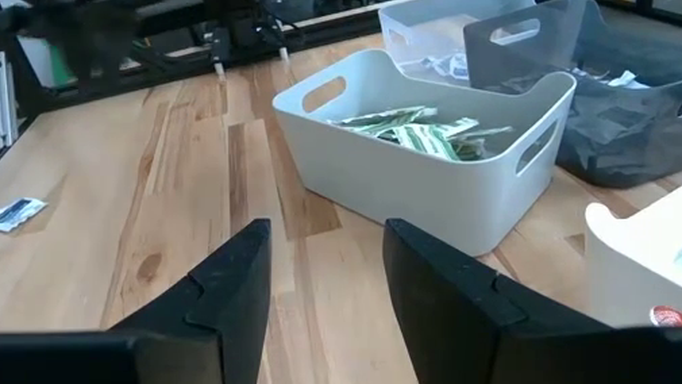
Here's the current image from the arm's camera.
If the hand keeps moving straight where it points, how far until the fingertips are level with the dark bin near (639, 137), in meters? approx. 0.201 meters
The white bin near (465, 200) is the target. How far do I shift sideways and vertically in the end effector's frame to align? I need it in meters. right: 0.093 meters, down: 0.059 meters
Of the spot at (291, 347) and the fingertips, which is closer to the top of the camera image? the fingertips
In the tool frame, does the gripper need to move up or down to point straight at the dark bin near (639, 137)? down
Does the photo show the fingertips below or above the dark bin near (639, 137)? below
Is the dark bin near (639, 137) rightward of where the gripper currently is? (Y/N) Y
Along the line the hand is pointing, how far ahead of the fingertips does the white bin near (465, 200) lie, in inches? approx. 5.5 inches
